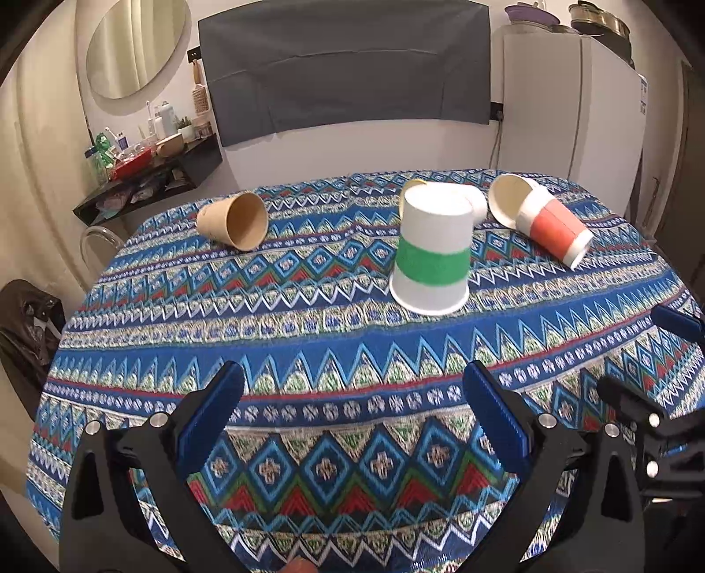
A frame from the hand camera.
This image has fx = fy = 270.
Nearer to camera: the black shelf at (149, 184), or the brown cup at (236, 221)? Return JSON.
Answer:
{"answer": "brown cup"}
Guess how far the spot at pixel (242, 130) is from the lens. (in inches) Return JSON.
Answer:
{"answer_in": 35}
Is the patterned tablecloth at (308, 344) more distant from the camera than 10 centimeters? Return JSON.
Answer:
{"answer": true}
